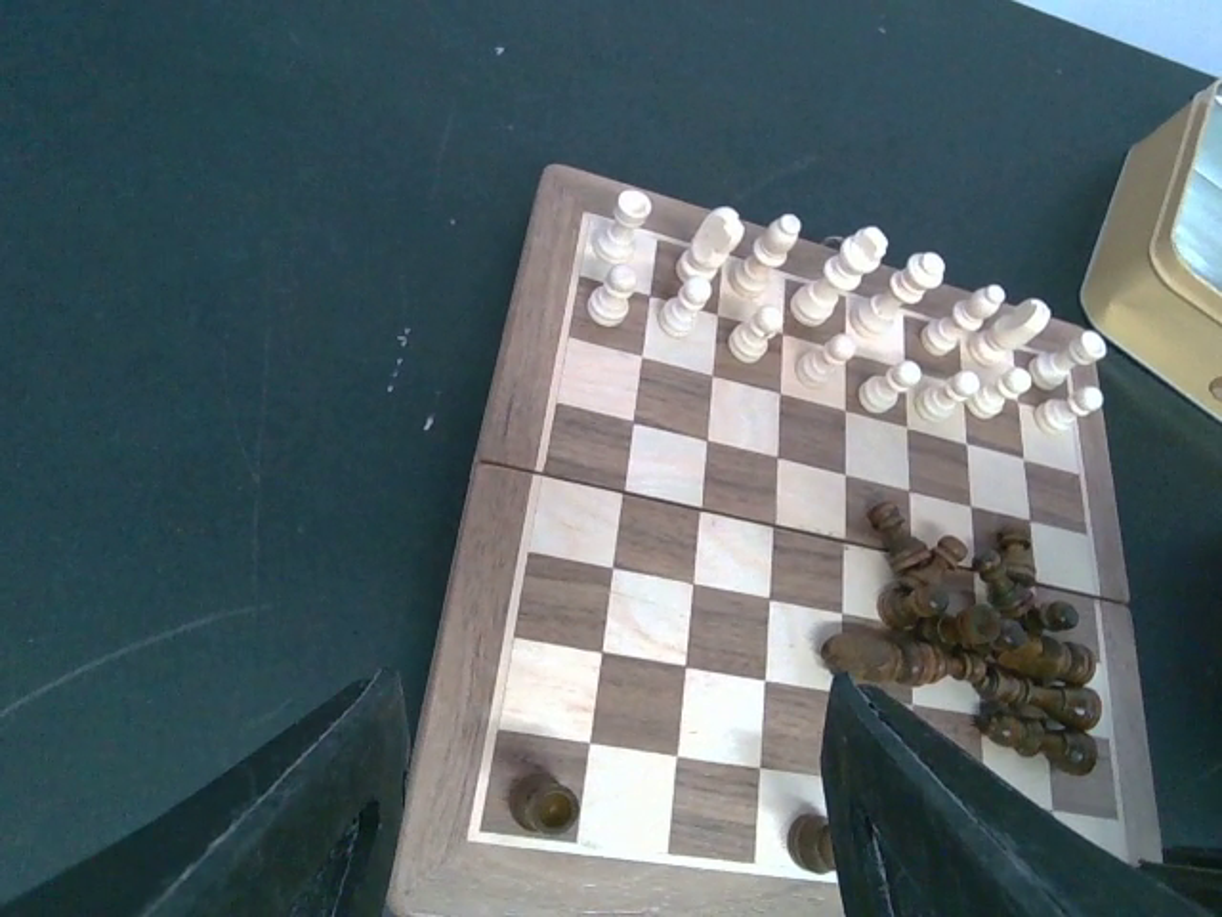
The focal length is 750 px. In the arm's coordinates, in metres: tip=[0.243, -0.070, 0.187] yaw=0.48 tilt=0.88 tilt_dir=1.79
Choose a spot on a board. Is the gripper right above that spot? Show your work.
Board: at (669, 543)
Going straight down, the gripper lands at: (474, 752)
Offset right in the picture ≈ 0.065 m
Offset up in the picture ≈ 0.073 m
Picture right, in the arm's axes = (cos(yaw), sin(yaw)) = (cos(0.48), sin(0.48)) = (0.887, 0.462)
Picture up, in the arm's axes = (-sin(yaw), cos(yaw)) = (-0.462, 0.887)
Move = offset right * picture right + offset up * picture up = 0.065 * (0.887, 0.462) + 0.073 * (-0.462, 0.887) = (0.024, 0.095) m
New position = tip + move = (0.243, -0.070) + (0.024, 0.095) = (0.267, 0.025) m
Length of the move = sqrt(0.024^2 + 0.095^2) = 0.098 m
Lined up (within 0.02 m)? 0.098 >= 0.02, so no
